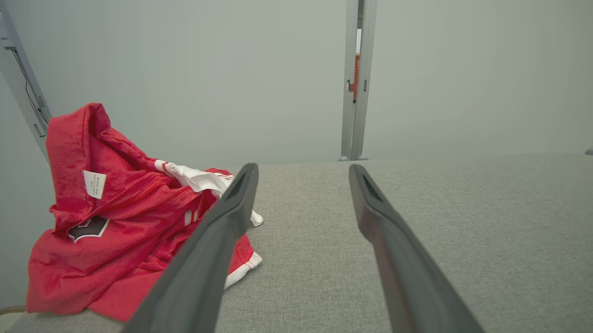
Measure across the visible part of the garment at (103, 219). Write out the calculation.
Physical span ≈ 18.2 cm
Edge pixels: (54, 313), (141, 150)
Apparent span = √((141 - 54)² + (313 - 150)²) = 185 px
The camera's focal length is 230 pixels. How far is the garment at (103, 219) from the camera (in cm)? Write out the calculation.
Distance = focal length × physical span / apparent span = 230 × 18.2 / 185 = 22.6 cm
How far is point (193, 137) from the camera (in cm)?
75.7
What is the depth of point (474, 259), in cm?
24.3
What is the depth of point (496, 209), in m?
0.311
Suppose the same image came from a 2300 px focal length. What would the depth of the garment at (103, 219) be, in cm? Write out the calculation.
Distance = focal length × physical span / apparent span = 2300 × 18.2 / 185 = 226.3 cm
